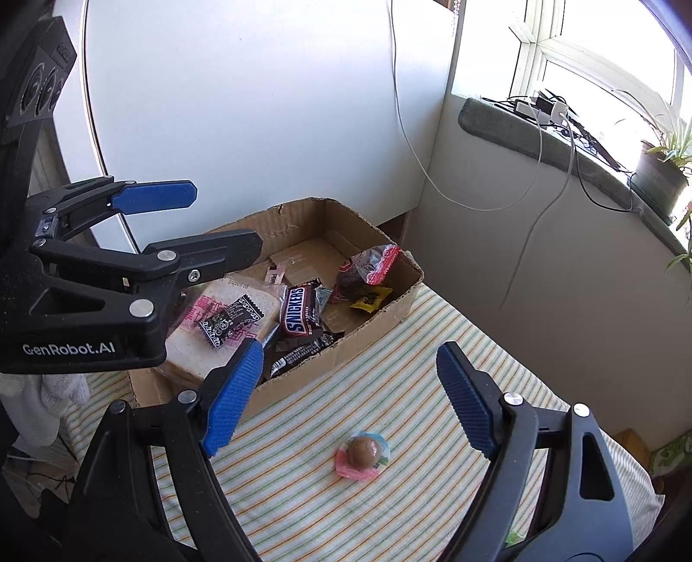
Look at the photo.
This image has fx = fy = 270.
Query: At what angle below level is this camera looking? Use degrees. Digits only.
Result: 48
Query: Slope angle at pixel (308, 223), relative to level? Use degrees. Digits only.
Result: 81
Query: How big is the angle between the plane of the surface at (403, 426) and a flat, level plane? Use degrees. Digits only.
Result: 0
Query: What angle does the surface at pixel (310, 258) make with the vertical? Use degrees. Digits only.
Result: 86
